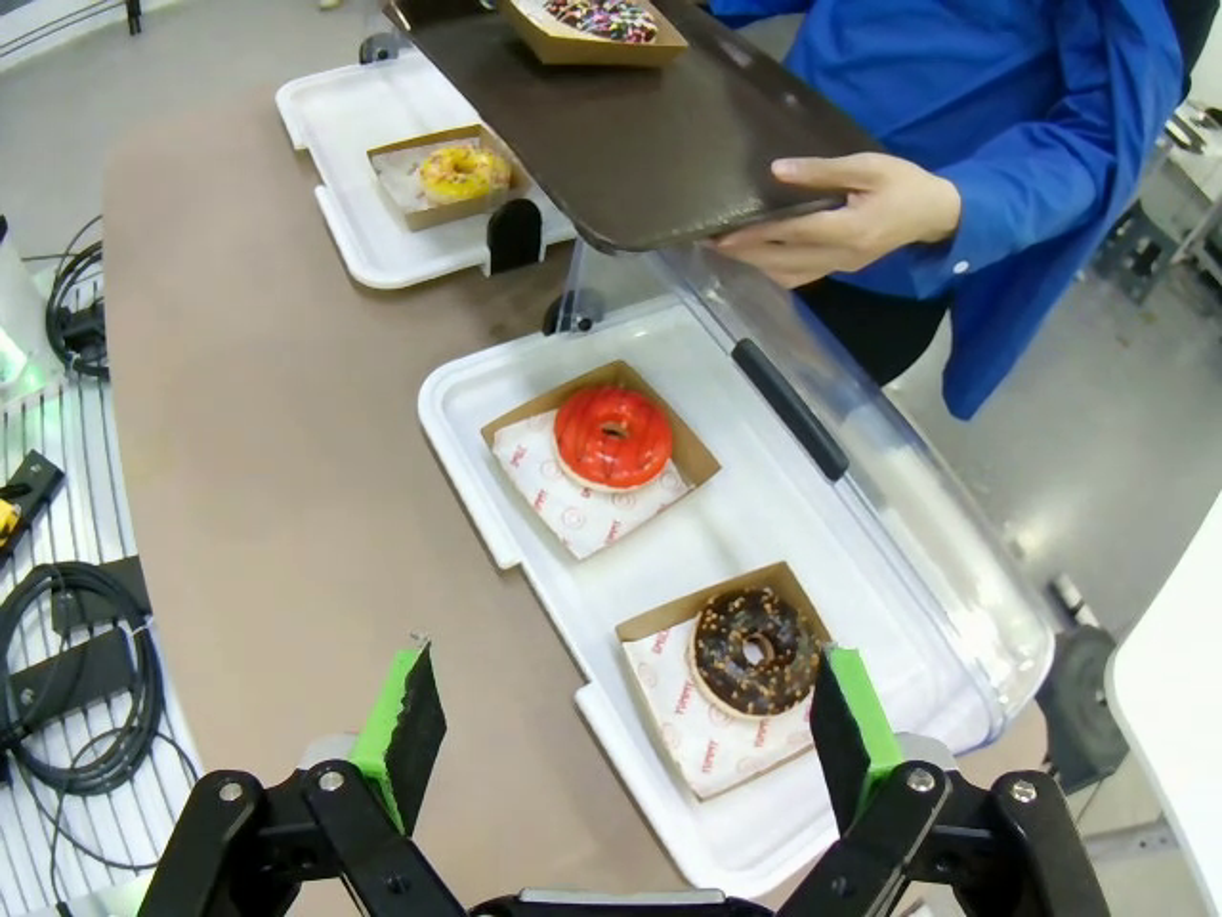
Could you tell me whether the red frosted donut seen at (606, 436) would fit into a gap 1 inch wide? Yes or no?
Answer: No.
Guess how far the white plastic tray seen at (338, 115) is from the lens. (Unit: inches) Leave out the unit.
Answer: 29.4
